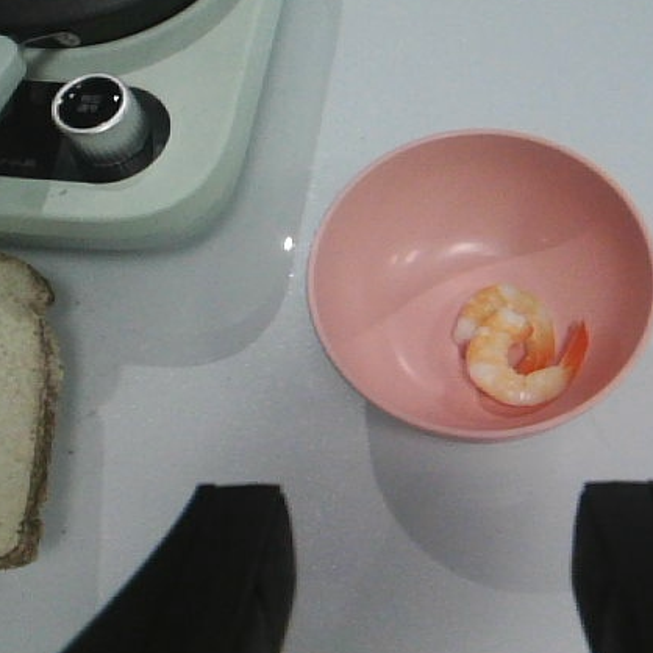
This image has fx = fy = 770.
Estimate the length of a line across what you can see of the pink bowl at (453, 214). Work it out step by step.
Real size ≈ 13.3 cm
Edge pixels: (367, 168), (597, 398)
Size in pixels = √((597 − 367)² + (398 − 168)²) = 325 px
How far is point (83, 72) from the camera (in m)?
0.350
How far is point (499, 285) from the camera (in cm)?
35.0
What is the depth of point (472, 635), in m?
0.300
